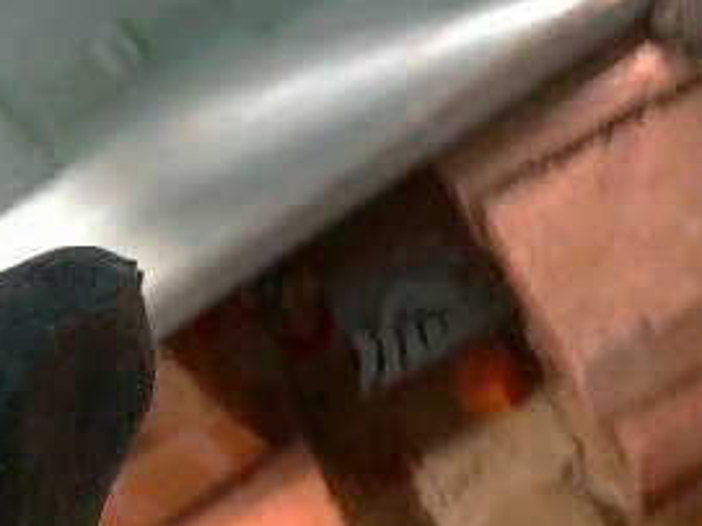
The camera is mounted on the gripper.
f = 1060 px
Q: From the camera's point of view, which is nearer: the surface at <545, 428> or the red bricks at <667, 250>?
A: red bricks at <667, 250>
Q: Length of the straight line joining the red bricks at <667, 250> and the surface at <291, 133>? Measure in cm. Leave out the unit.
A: 16.3
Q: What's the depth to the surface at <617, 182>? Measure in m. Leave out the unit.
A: 0.436
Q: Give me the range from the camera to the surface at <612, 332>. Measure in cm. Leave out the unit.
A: 40.5
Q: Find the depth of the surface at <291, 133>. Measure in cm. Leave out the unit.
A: 44.7
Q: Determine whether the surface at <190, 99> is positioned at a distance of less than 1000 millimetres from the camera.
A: yes
